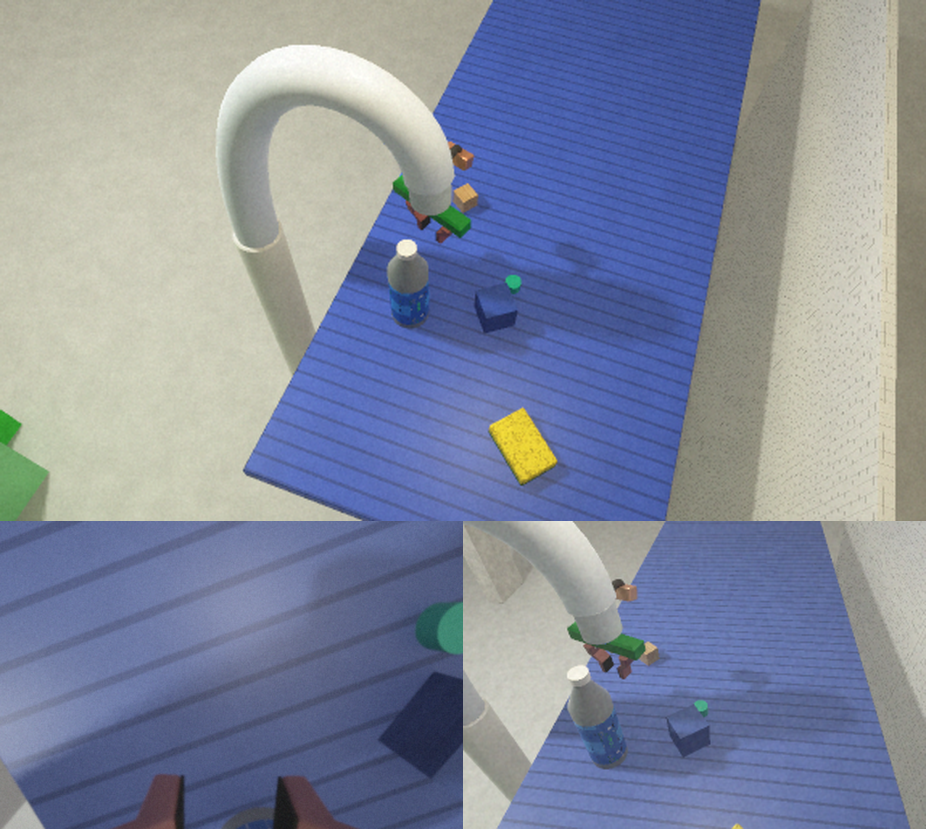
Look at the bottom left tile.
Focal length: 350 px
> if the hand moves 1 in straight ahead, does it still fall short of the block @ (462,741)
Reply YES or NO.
YES
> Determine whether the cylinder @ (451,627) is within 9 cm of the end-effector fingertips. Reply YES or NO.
NO
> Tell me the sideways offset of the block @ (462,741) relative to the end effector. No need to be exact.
Probably 5 in to the right.
